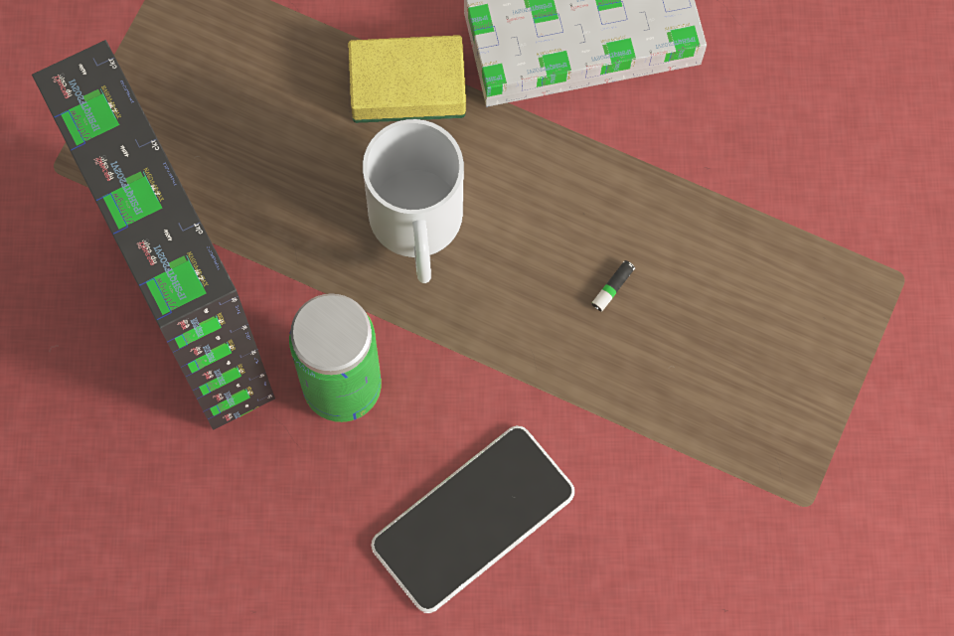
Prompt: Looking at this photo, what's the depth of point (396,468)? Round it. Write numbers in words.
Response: one hundred forty-seven centimetres

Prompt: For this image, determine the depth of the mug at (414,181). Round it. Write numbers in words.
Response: one hundred fifty-three centimetres

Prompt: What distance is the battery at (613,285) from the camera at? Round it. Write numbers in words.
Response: one hundred fifty centimetres

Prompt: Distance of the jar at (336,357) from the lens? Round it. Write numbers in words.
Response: one hundred thirty-four centimetres

